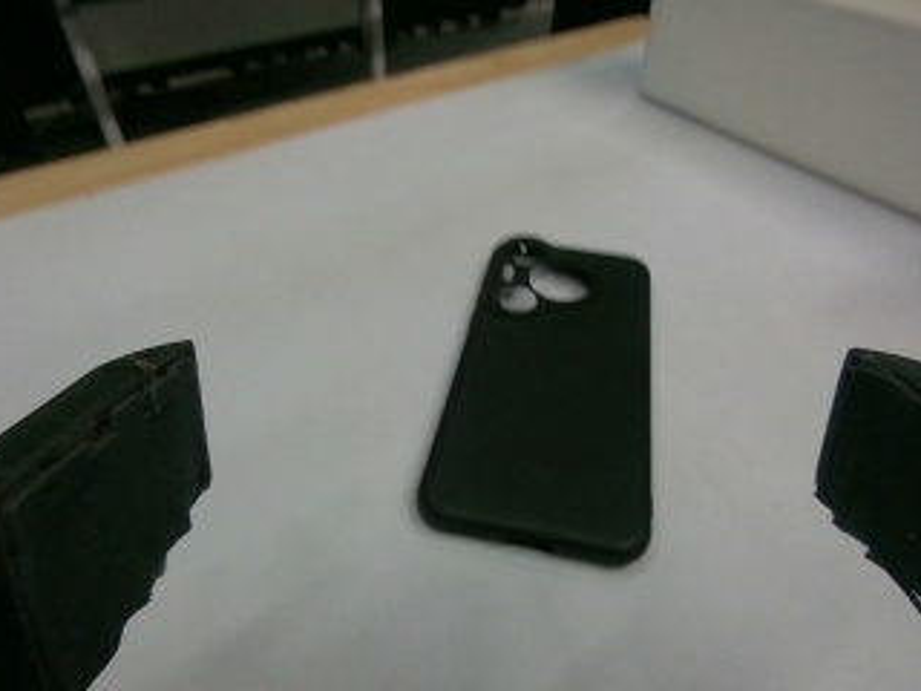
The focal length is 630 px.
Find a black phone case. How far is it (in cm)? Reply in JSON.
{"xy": [536, 470], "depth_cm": 21.4}
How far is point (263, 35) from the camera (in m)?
1.62
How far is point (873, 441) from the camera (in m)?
0.08
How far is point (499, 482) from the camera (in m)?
0.21
